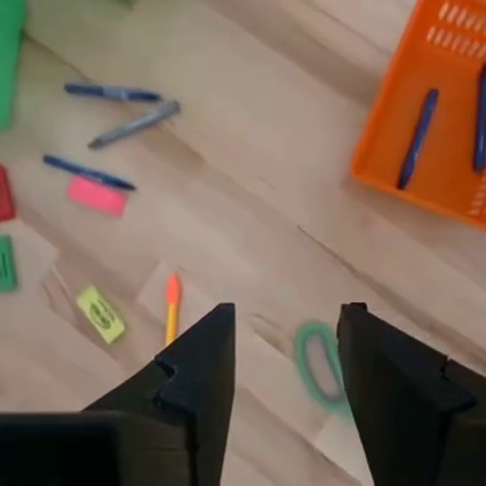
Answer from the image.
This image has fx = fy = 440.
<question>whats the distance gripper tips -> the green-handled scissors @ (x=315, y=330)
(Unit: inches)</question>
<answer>10.2 in</answer>
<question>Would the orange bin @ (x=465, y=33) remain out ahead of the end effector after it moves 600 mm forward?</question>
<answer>no</answer>
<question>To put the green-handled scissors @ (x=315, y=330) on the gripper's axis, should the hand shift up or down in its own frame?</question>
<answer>down</answer>
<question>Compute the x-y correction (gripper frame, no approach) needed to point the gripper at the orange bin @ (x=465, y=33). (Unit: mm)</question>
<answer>153 mm to the right; 92 mm up</answer>
